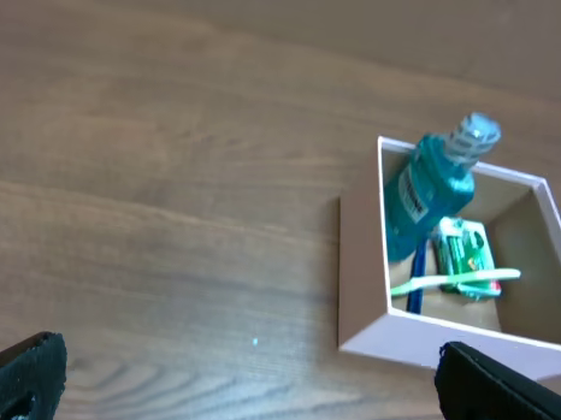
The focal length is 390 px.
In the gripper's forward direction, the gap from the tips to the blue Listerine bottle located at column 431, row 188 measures 24.7 centimeters.
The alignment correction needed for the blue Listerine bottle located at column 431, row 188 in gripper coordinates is 16.0 centimeters to the right and 5.5 centimeters down.
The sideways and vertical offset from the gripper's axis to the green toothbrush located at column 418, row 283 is 17.5 centimeters to the right and 16.6 centimeters down.
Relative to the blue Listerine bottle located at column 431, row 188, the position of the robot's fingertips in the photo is lower.
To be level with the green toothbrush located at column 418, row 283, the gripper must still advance 26.1 centimeters.
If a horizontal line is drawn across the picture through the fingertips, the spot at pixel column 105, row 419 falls below it.
